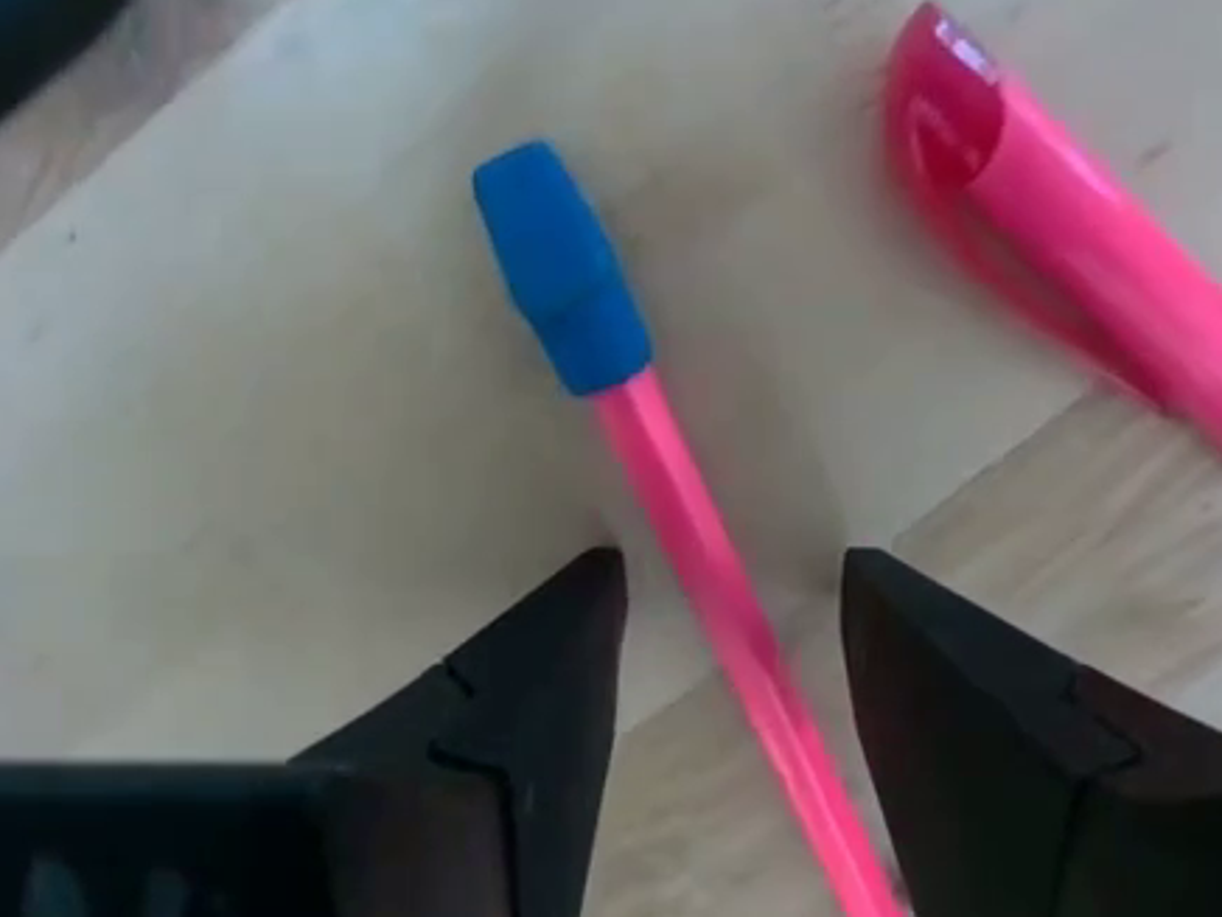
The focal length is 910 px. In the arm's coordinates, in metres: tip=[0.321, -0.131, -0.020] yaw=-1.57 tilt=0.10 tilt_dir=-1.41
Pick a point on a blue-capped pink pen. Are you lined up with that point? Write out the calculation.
Blue-capped pink pen: pixel (674, 497)
Spot straight below the gripper: (734, 596)
Gap right in the picture ≈ -0.009 m
Gap up in the picture ≈ 0.018 m
Picture right, in the arm's axes = (cos(yaw), sin(yaw)) = (cos(-1.57), sin(-1.57)) = (0.001, -1.000)
Picture up, in the arm's axes = (-sin(yaw), cos(yaw)) = (1.000, 0.001)
Move = gap right * picture right + gap up * picture up = -0.009 * (0.001, -1.000) + 0.018 * (1.000, 0.001) = (0.018, 0.009) m
Goal = tip + move = (0.321, -0.131) + (0.018, 0.009) = (0.339, -0.122) m
Length of the move = sqrt(0.018^2 + 0.009^2) = 0.02012 m
Lined up (within 0.02 m)? 0.02012 >= 0.02, so no
